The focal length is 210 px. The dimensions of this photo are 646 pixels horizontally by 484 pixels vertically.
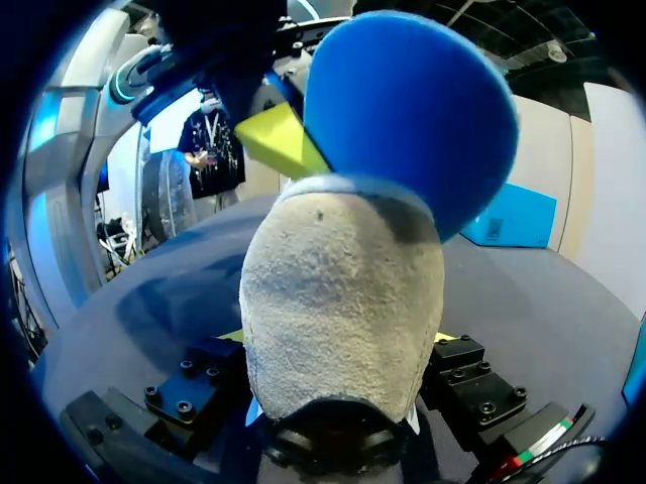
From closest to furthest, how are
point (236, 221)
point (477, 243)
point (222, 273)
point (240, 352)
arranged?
point (240, 352)
point (222, 273)
point (477, 243)
point (236, 221)

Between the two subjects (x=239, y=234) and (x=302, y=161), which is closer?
(x=302, y=161)

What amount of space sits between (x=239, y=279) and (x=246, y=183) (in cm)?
193.9

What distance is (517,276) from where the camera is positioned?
0.246 m

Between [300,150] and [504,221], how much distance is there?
0.465m

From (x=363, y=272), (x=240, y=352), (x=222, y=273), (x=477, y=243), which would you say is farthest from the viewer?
(x=477, y=243)

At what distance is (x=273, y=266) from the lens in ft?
0.186

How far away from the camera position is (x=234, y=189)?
4.194 feet

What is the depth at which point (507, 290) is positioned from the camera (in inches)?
8.39

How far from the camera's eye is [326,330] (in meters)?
0.051

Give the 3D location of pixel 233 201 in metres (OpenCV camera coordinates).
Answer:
(-0.706, -0.323, 1.311)

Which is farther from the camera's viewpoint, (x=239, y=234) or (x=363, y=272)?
(x=239, y=234)

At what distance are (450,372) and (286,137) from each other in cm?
10.4

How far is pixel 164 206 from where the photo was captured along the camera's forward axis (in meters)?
1.730

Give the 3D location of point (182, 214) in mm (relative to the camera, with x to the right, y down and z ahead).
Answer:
(-1708, -376, 1877)

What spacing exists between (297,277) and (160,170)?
2496mm

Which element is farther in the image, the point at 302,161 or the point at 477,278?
the point at 477,278

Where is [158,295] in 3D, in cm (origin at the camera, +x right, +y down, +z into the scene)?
(-20.9, 5.6, 18.0)

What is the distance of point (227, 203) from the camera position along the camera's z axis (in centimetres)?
128.6

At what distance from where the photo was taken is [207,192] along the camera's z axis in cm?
116.6

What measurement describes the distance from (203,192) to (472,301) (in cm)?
146.3

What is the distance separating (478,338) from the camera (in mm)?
148

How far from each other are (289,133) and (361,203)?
0.034m
